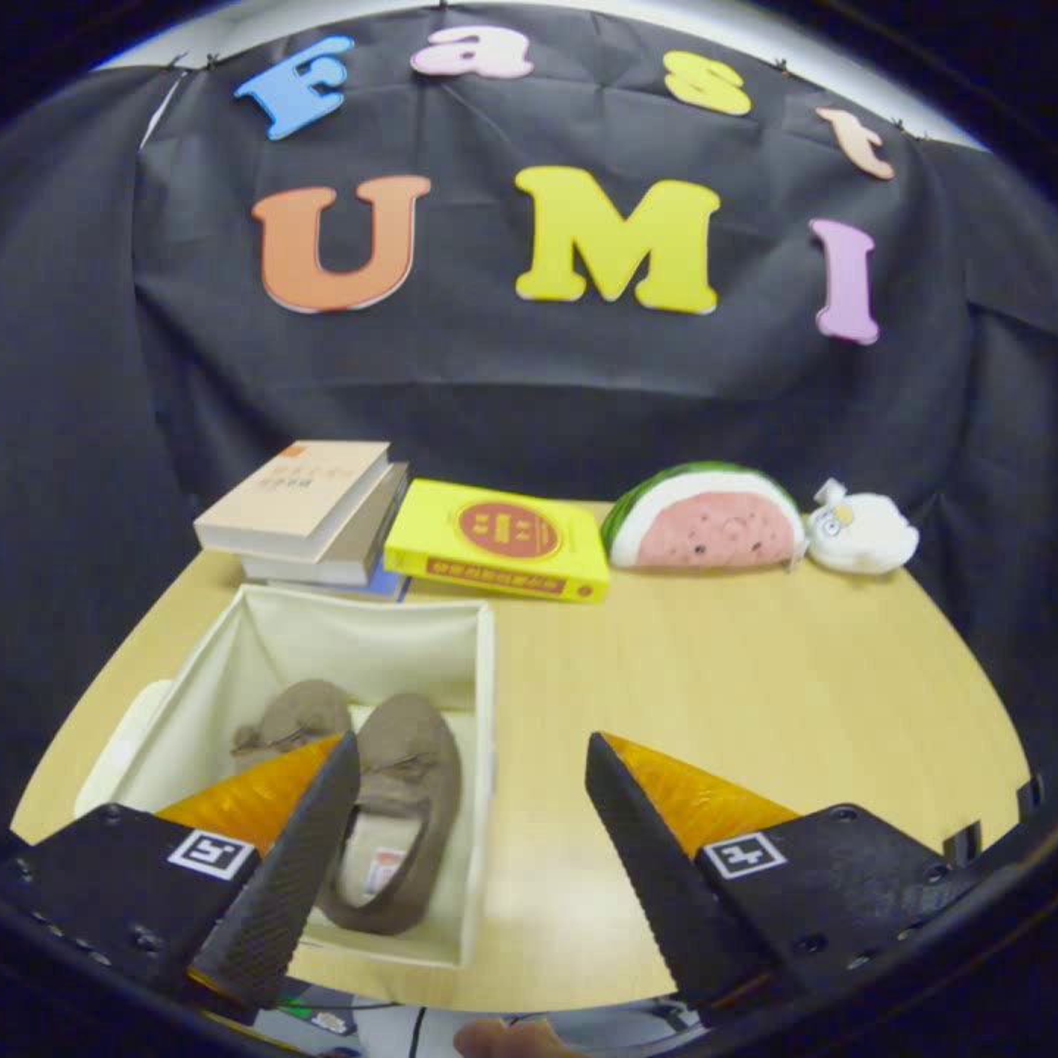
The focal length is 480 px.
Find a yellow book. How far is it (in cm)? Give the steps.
Pixel: (500, 541)
Endpoints: (394, 523), (605, 560)
Apparent size = √((605 - 394)² + (560 - 523)²) = 214 px
Physical size ≈ 25.7 cm
Depth = focal length · physical size / apparent size = 480 · 25.7 / 214 = 57.6 cm
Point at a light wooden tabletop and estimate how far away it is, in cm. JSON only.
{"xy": [783, 692], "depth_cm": 40.5}
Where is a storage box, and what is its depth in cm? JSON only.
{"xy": [337, 626], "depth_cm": 31.3}
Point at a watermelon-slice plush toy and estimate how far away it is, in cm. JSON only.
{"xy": [707, 519], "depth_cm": 55.0}
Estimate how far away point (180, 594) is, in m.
0.521
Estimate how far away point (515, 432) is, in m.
0.820
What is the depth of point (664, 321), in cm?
69.9
